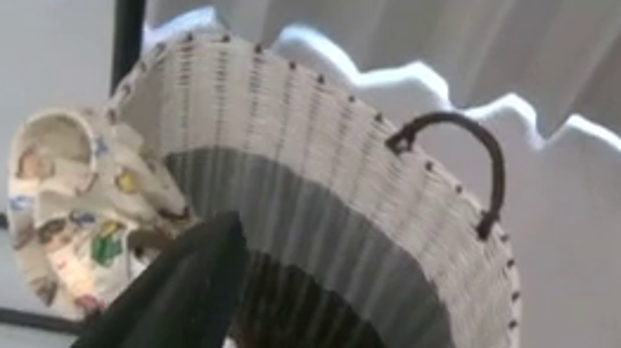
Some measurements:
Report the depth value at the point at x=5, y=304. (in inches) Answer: 42.9
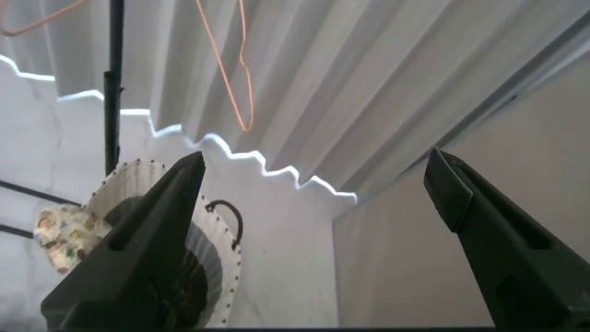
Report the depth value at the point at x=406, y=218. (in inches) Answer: 48.2
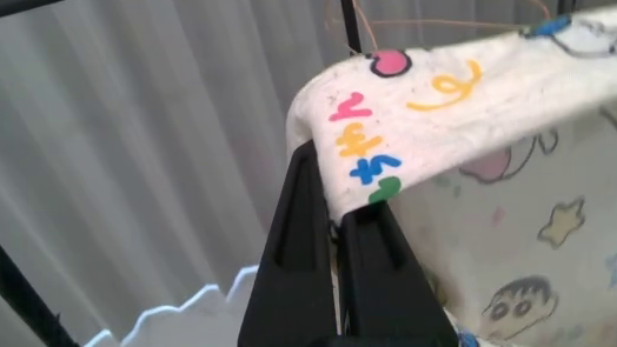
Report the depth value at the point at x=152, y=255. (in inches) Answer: 55.5
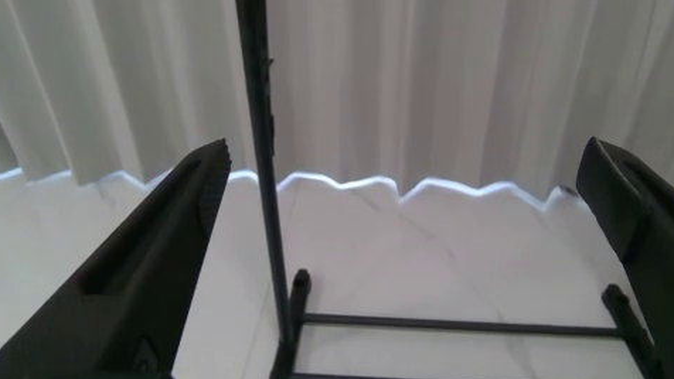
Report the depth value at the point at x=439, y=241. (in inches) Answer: 49.1
